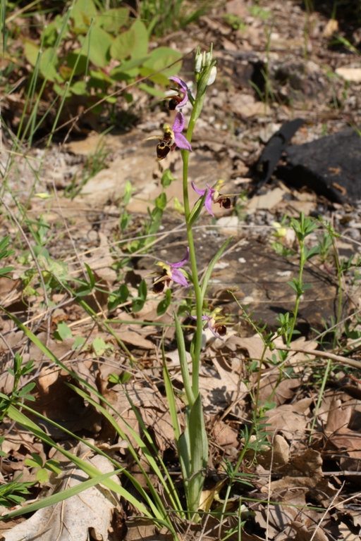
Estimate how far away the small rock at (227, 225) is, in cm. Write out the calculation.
Opposite edges: (215, 224), (238, 224)
Actual span ≈ 2.2 cm
Apparent span = 238 − 215 = 23 px
Focal length ≈ 1070 px
Depth = focal length × actual span ÷ apparent span = 1070 × 2.2 ÷ 23 = 102.3 cm
